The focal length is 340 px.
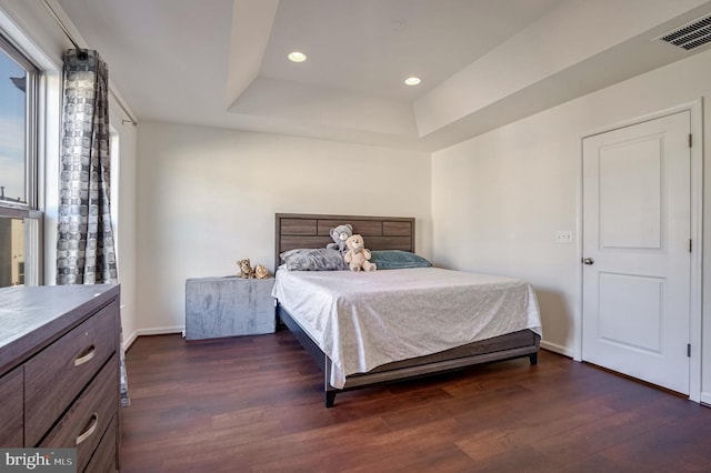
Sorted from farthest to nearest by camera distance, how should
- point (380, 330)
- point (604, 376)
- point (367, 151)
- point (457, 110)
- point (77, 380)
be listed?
1. point (367, 151)
2. point (457, 110)
3. point (604, 376)
4. point (380, 330)
5. point (77, 380)

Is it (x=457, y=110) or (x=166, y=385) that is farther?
(x=457, y=110)

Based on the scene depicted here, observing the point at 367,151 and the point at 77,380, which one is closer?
the point at 77,380

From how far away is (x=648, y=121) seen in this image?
262 cm

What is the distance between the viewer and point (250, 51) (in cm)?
273

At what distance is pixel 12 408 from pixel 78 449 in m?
0.44

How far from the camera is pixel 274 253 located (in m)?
4.22

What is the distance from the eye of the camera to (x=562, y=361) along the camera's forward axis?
10.1 feet

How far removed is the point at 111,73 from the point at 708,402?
16.2 feet

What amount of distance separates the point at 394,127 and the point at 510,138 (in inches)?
51.9

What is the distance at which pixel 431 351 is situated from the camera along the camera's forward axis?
2459mm

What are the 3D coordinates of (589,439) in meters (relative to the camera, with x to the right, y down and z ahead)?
(1.30, 1.13, 1.88)

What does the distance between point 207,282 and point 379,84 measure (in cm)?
282

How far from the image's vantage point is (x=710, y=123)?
7.53 feet

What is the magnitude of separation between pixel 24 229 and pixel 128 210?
1690mm

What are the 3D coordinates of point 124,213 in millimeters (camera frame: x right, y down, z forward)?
(-2270, -224, 3328)

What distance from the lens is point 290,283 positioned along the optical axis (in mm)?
3287

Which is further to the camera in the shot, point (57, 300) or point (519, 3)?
point (519, 3)

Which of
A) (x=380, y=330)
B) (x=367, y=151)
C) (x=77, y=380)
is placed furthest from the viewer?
(x=367, y=151)

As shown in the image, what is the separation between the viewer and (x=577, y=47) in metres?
2.42

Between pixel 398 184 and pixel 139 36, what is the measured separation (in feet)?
11.3

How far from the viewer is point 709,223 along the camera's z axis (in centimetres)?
230

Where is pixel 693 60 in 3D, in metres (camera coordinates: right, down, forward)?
(2.37, -1.23, 2.36)
